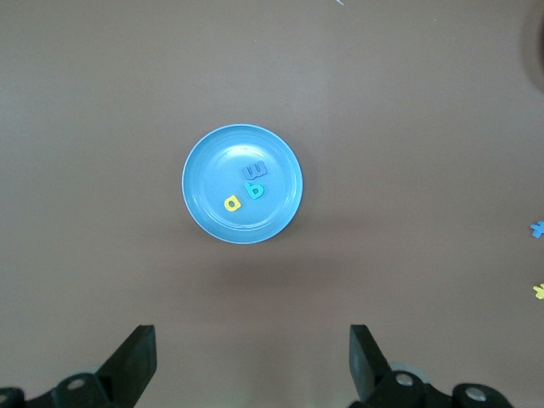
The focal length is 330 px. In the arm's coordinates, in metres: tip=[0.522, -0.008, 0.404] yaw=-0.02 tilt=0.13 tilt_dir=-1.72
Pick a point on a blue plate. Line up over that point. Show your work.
Blue plate: at (242, 174)
Going straight down, the gripper lands at: (272, 194)
Error right in the picture ≈ -0.049 m
Error up in the picture ≈ 0.034 m
Picture right, in the arm's axes = (cos(yaw), sin(yaw)) = (cos(-0.02), sin(-0.02)) = (1.000, -0.020)
Picture up, in the arm's axes = (-sin(yaw), cos(yaw)) = (0.020, 1.000)
Move = error right × picture right + error up × picture up = -0.049 × (1.000, -0.020) + 0.034 × (0.020, 1.000) = (-0.048, 0.035) m
Target = tip + move = (0.522, -0.008) + (-0.048, 0.035) = (0.474, 0.027) m
Distance to move = √((-0.048)² + 0.035²) = 0.059 m
Lined up already (within 0.02 m)? 0.059 ≥ 0.02, so no
